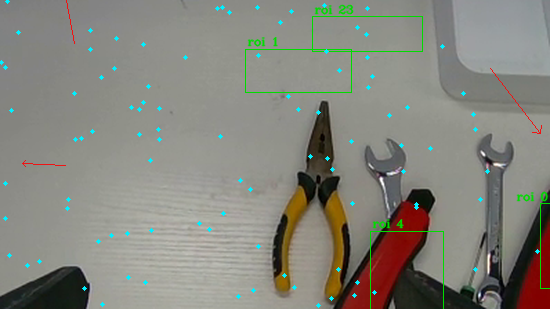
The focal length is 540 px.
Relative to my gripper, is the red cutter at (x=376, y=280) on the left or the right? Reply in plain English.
For the red cutter at (x=376, y=280), it's right.
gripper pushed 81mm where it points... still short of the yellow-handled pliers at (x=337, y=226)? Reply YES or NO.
YES.
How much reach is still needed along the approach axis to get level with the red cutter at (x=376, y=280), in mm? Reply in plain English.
128mm from the fingertips.
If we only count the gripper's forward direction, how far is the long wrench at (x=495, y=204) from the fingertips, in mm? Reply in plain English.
199mm along the approach axis.
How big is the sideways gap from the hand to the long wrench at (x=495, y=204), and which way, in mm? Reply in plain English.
Close to 191mm to the right.
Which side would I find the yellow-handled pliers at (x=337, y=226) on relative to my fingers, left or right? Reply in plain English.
Right for the yellow-handled pliers at (x=337, y=226).
